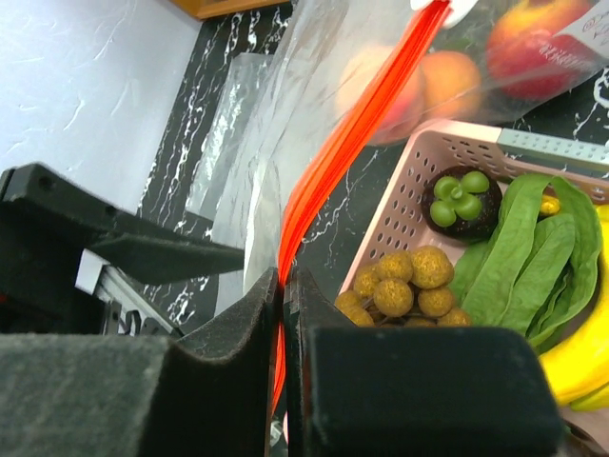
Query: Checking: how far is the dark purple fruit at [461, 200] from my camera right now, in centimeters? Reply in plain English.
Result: The dark purple fruit at [461, 200] sits 28 centimeters from the camera.
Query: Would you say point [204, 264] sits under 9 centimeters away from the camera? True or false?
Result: false
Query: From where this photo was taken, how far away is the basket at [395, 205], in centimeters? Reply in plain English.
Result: From the viewpoint of this photo, the basket at [395, 205] is 31 centimeters away.
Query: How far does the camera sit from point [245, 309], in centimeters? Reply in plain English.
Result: In camera coordinates, point [245, 309] has a depth of 10 centimeters.
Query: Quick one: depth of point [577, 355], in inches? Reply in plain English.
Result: In camera coordinates, point [577, 355] has a depth of 9 inches.
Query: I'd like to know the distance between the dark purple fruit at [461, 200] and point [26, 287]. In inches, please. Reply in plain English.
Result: The segment joining the dark purple fruit at [461, 200] and point [26, 287] has a length of 11 inches.
